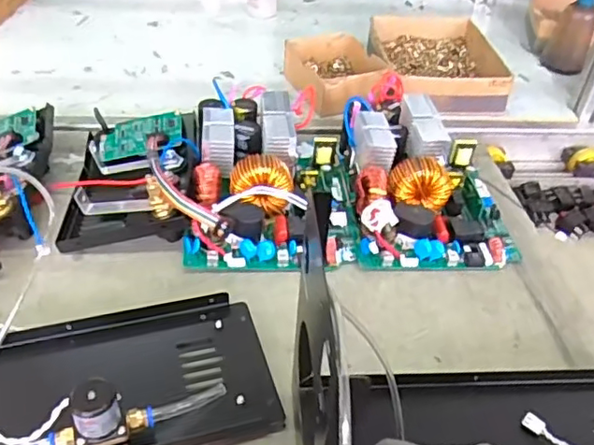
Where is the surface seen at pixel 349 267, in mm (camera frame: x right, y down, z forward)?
(51, 44, 569)

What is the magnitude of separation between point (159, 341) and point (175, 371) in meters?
0.032

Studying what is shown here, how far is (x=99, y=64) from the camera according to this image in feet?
2.846

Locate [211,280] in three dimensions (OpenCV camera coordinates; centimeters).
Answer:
(-7.8, 5.4, 54.1)

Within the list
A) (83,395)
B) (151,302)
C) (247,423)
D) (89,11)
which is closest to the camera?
(83,395)

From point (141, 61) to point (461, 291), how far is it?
1.921 ft

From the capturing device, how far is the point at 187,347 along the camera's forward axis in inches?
18.79

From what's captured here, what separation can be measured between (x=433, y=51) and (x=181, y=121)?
1.438 ft

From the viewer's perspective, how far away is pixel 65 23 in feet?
3.128

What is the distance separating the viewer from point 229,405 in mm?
436

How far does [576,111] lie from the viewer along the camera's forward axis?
0.820m

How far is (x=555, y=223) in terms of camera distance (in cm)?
75.1

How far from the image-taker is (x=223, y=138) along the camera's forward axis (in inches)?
24.01

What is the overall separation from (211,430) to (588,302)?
45.7 cm

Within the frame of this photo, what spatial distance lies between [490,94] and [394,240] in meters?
0.316

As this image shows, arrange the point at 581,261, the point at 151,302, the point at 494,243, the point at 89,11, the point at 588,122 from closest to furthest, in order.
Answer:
the point at 151,302 → the point at 494,243 → the point at 581,261 → the point at 588,122 → the point at 89,11

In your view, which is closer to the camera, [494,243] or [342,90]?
[494,243]

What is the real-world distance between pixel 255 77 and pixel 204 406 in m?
0.554

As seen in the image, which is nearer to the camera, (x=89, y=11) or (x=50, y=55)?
(x=50, y=55)

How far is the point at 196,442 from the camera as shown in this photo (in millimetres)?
423

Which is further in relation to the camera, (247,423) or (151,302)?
(151,302)

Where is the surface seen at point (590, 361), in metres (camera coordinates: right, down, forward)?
(0.253, 0.120, 0.508)

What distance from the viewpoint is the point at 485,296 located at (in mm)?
559
